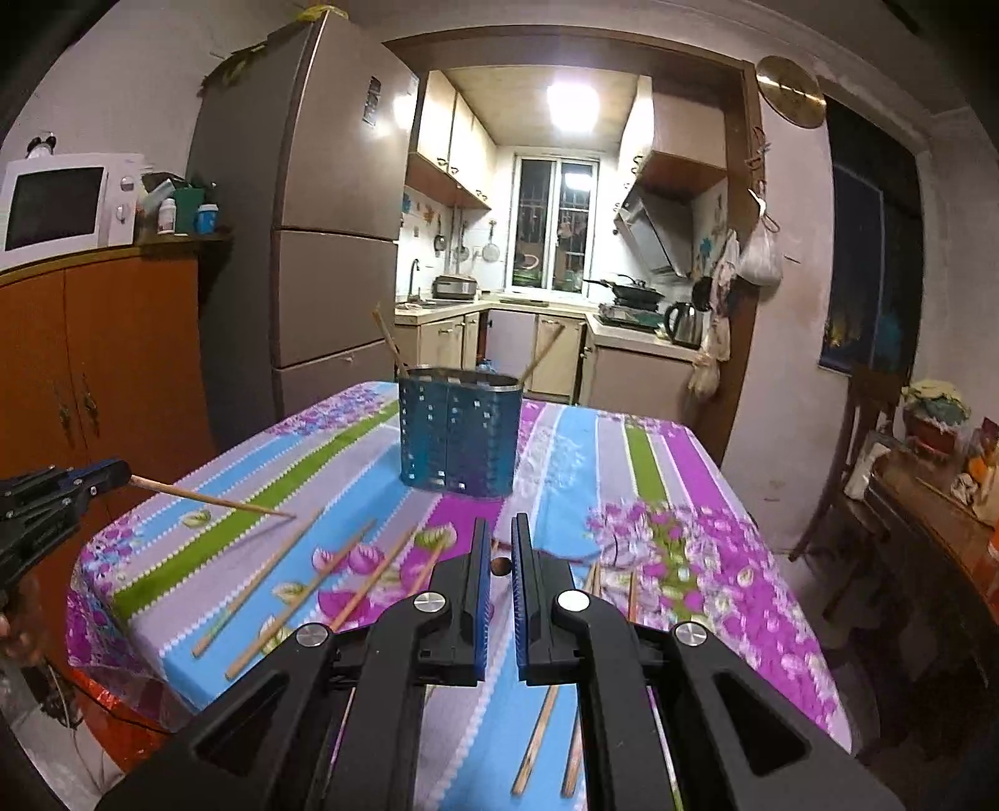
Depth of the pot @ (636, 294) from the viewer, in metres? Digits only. 2.065
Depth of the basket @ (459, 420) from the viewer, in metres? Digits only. 0.437
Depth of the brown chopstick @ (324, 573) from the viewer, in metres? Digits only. 0.315
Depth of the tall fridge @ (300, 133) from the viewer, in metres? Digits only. 0.649
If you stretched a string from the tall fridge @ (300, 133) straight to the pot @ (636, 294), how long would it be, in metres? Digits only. 1.927
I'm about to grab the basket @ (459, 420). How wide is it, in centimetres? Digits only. 14.2
